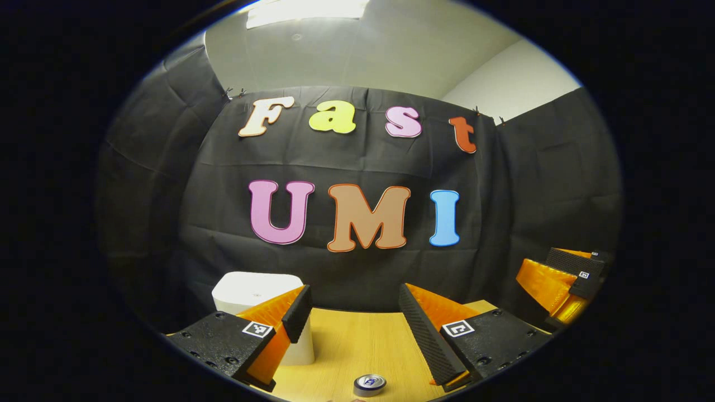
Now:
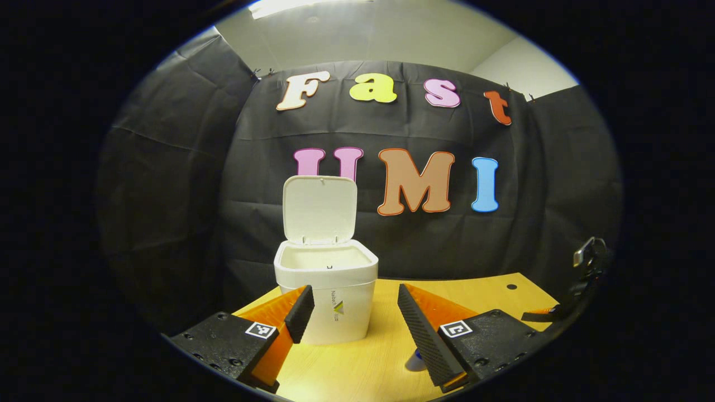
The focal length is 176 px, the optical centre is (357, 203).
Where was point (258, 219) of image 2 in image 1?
[214, 247]
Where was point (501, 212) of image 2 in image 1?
[463, 244]
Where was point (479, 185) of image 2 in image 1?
[438, 218]
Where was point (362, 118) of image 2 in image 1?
[318, 150]
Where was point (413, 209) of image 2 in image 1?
[365, 245]
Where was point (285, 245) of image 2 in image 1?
[228, 282]
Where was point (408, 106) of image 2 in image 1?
[366, 137]
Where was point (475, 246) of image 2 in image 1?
[434, 280]
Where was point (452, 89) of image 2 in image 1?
[415, 117]
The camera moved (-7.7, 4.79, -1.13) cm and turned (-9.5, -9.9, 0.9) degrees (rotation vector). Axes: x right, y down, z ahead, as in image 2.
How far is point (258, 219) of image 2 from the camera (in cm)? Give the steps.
Same point in image 1: (214, 247)
Lens distortion: too large to triangulate
Estimated depth ≈ 74.8 cm
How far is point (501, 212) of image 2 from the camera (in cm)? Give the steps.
Same point in image 1: (463, 244)
Lens distortion: too large to triangulate
Estimated depth ≈ 58.9 cm
